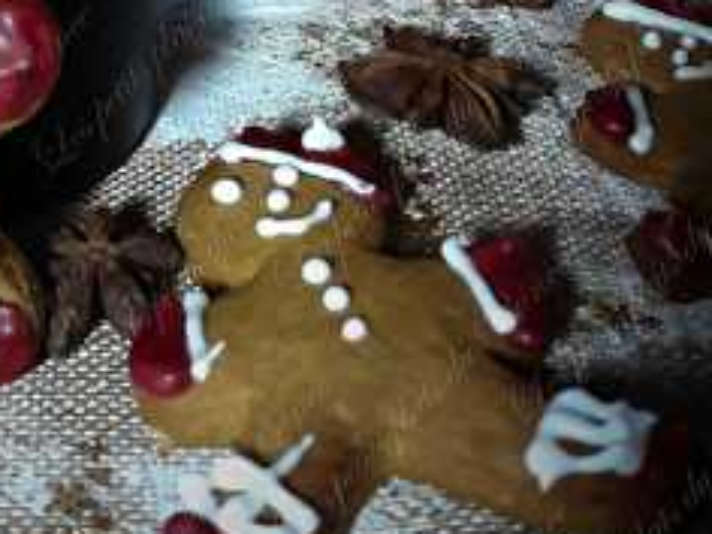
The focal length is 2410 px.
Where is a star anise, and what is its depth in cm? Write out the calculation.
Position in the image: (445, 85)
Edges: (342, 64), (529, 107)
Apparent size = sqrt((529 - 342)^2 + (107 - 64)^2) = 192 px
Actual size: about 3.2 cm
Distance = focal length * actual size / apparent size = 2410 * 3.2 / 192 = 40.2 cm
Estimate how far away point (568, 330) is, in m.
0.36
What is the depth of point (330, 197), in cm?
35.7
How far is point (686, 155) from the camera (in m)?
0.38
